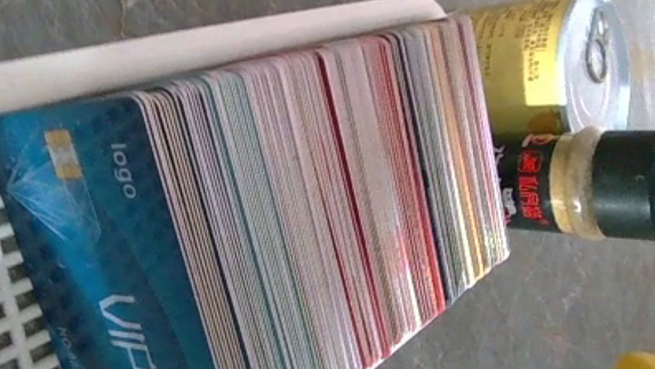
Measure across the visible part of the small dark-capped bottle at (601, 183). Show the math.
Actual span ≈ 3.6 cm
Endpoints: (599, 129), (603, 236)
Apparent span = √((603 − 599)² + (236 − 129)²) = 107 px
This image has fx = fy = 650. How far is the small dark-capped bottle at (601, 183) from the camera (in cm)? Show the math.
Depth = focal length × actual span / apparent span = 650 × 3.6 / 107 = 21.9 cm
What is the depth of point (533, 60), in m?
0.248
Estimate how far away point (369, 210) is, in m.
0.170
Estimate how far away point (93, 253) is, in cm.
14.2
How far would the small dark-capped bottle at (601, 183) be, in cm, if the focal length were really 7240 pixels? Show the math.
Depth = focal length × actual span / apparent span = 7240 × 3.6 / 107 = 243.6 cm
